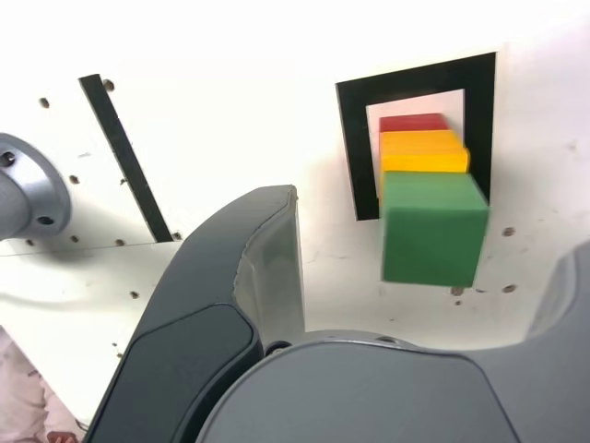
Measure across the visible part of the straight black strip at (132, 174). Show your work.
Actual size ≈ 14.8 cm
Opposite edges: (88, 75), (163, 241)
Size in the image = √((163 - 88)² + (241 - 75)²) = 182 px
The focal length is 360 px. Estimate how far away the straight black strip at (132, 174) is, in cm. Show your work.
Depth = focal length · actual size / size in the image = 360 · 14.8 / 182 = 29.3 cm
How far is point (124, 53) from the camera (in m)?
0.256
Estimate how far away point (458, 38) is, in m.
0.214
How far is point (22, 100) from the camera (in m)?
0.290
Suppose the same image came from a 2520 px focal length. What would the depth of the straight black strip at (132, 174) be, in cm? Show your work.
Depth = focal length · actual size / size in the image = 2520 · 14.8 / 182 = 204.9 cm
